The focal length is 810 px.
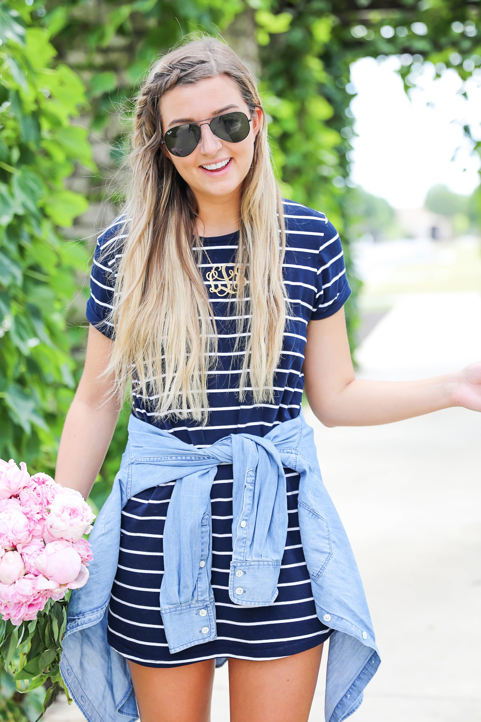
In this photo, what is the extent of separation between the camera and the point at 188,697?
1.44m

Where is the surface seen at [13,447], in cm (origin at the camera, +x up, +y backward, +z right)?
(-25, -233, -66)

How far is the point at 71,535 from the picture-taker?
4.28 feet

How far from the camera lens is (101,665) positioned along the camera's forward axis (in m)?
1.53

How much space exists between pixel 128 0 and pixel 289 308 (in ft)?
8.32

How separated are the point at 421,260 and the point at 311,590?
54560mm

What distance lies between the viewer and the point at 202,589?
1401mm

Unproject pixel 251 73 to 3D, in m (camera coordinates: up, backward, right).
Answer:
(0.55, -1.54, 0.02)

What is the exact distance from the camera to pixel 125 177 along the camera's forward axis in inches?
68.7

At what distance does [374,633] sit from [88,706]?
22.2 inches

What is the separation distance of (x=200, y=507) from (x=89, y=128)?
2.64 metres

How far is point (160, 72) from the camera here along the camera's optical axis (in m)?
1.48

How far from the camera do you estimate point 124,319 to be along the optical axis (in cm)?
148

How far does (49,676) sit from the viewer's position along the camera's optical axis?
5.07ft

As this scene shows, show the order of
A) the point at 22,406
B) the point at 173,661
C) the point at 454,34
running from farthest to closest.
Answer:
the point at 454,34 > the point at 22,406 > the point at 173,661

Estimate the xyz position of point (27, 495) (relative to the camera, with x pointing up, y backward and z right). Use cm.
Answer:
(-22, -132, -35)

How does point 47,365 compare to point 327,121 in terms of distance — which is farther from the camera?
point 327,121

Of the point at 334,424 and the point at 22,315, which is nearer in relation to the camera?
the point at 334,424

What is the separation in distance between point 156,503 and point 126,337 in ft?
1.00

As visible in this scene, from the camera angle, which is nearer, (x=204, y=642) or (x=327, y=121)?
(x=204, y=642)

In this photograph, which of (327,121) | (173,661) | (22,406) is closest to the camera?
(173,661)

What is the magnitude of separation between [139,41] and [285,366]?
2547 mm

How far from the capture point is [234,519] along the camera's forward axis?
4.59 feet
